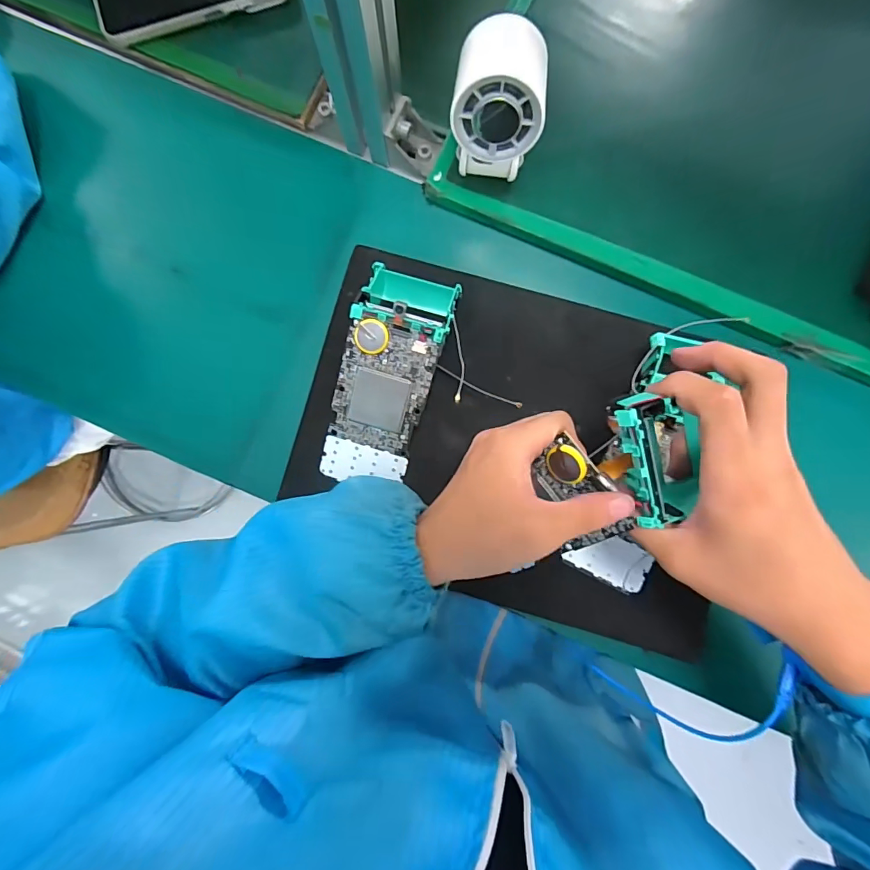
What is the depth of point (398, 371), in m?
0.325
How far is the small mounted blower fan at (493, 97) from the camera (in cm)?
32.3
